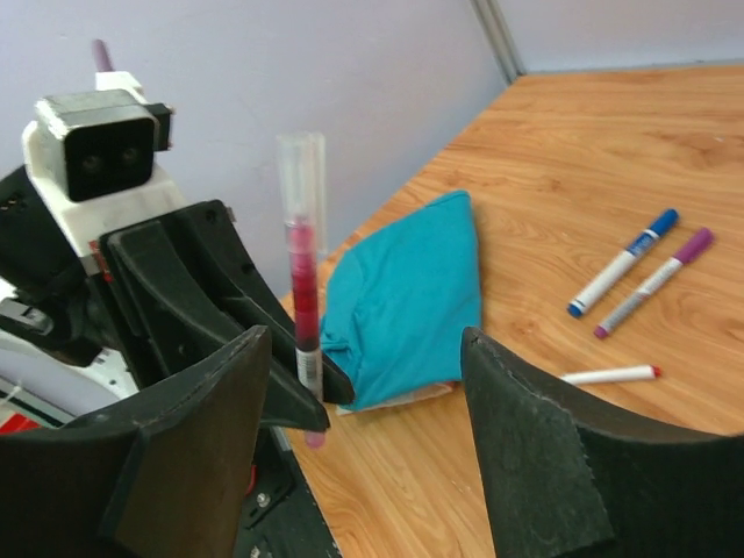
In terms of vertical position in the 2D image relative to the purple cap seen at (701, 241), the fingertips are further down.
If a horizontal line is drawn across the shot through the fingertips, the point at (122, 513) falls below it.
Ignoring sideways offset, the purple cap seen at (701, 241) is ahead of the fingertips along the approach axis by 20.3 cm.
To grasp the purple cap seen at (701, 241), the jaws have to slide right.
